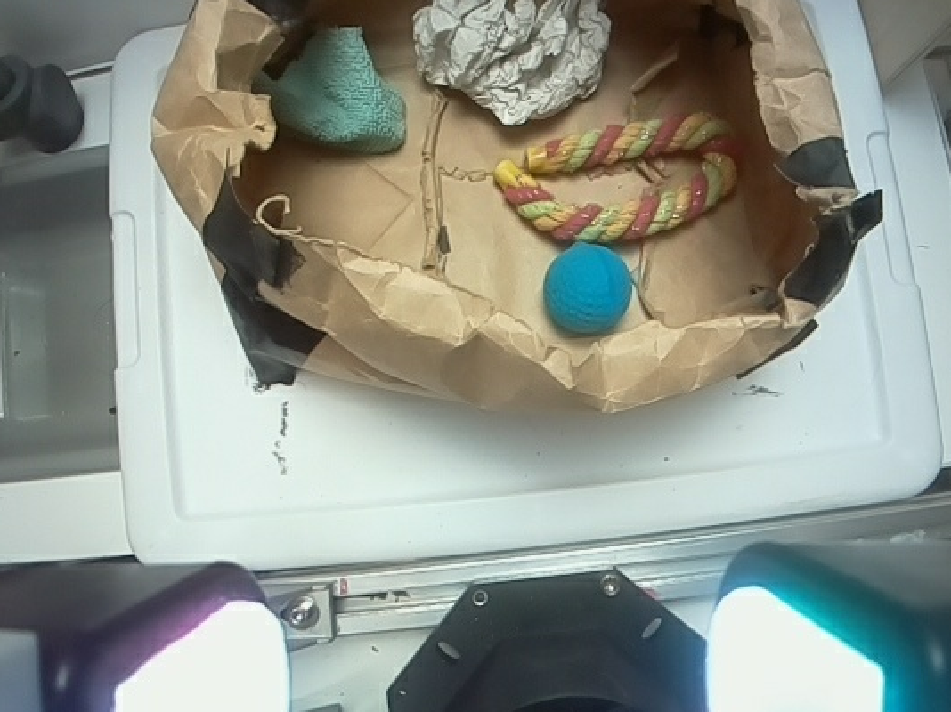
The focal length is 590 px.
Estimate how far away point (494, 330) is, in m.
0.185
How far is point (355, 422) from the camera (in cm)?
29.2
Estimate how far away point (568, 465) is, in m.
0.287
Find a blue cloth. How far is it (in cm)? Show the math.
Position in the image: (332, 97)
Endpoints: (303, 51), (370, 151)
Size in the image = sqrt((370 - 303)^2 + (151 - 51)^2) = 120 px
Actual size ≈ 5.6 cm
Depth = focal length * actual size / size in the image = 590 * 5.6 / 120 = 27.5 cm
